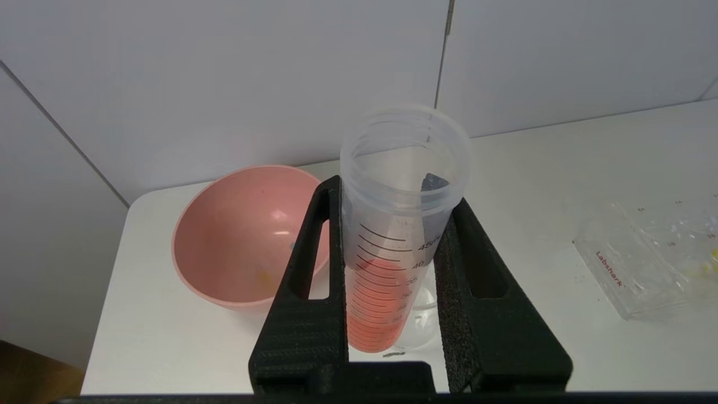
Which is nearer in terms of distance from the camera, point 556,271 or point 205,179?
point 556,271

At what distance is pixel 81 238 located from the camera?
505 mm

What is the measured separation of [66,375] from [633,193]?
1464 millimetres

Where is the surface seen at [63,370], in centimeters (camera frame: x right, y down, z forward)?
(-88.5, 51.8, 108.6)

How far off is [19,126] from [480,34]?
472 millimetres

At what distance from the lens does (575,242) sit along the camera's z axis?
0.385m

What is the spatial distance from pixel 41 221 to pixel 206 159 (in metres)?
0.242

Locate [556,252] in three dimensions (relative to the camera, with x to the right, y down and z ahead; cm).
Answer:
(21.3, 5.6, 38.2)

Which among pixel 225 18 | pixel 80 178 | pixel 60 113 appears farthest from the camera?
pixel 80 178

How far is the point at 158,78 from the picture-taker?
1.129 feet

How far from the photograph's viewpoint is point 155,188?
45.6 centimetres

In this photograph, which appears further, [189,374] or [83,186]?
[83,186]

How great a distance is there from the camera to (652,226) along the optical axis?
1.025 ft

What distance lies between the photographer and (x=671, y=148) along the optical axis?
46.1 centimetres

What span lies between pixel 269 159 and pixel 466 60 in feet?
0.849

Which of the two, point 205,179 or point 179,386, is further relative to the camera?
point 205,179

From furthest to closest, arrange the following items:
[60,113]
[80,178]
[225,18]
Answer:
[80,178] > [60,113] > [225,18]

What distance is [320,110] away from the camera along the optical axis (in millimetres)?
410

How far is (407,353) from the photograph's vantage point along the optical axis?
32.7cm

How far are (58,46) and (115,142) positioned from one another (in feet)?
0.363

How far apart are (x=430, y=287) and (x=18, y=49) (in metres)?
0.421

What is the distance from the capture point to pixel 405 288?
0.120 meters

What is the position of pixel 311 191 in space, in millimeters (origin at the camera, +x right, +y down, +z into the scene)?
(-45, -8, 368)
